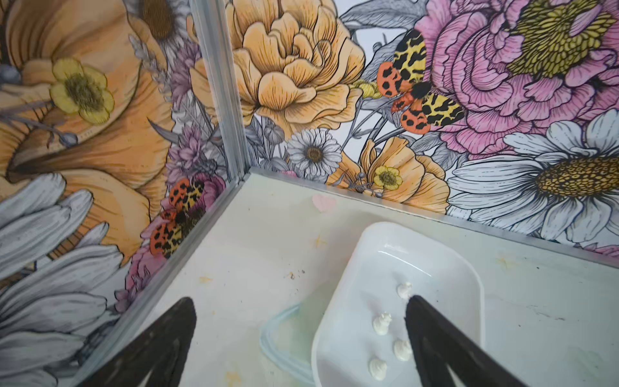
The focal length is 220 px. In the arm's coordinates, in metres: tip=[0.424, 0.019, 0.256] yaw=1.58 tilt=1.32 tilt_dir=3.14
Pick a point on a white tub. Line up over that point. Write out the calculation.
White tub: pixel (418, 247)
Spot straight below the gripper: below the image
Offset right in the image ≈ 0.206 m
Offset up in the image ≈ 0.170 m
Image right, in the arm's axes = (cos(yaw), sin(yaw)) = (cos(1.58), sin(1.58)) = (-0.009, 1.000)
Image up, in the arm's axes = (-sin(yaw), cos(yaw)) = (-1.000, -0.009)
Move = offset right × image right + offset up × image up = 0.206 × (-0.009, 1.000) + 0.170 × (-1.000, -0.009) = (-0.172, 0.204) m
Goal = tip + move = (0.424, 0.019) + (-0.172, 0.204) = (0.252, 0.223) m
Distance to move = √((-0.172)² + 0.204²) = 0.267 m
Lined up before the move (within 0.02 m)? 0.267 ≥ 0.02, so no
